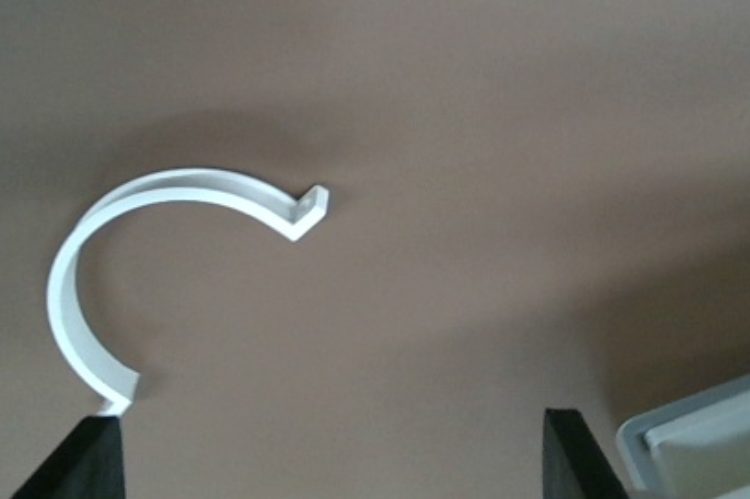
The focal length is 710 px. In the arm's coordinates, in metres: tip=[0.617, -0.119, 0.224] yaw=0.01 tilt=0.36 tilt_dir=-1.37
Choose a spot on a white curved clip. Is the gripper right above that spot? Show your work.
White curved clip: pixel (292, 217)
Going straight down, the gripper lands at: (327, 88)
Gap right in the picture ≈ -0.023 m
Gap up in the picture ≈ -0.067 m
Picture right, in the arm's axes = (cos(yaw), sin(yaw)) = (cos(0.01), sin(0.01)) = (1.000, 0.010)
Picture up, in the arm's axes = (-sin(yaw), cos(yaw)) = (-0.010, 1.000)
Move = gap right * picture right + gap up * picture up = -0.023 * (1.000, 0.010) + (-0.067) * (-0.010, 1.000) = (-0.022, -0.067) m
Target = tip + move = (0.617, -0.119) + (-0.022, -0.067) = (0.595, -0.186) m
Length of the move = sqrt((-0.022)^2 + (-0.067)^2) = 0.071 m
Lined up (within 0.02 m)? 0.071 >= 0.02, so no
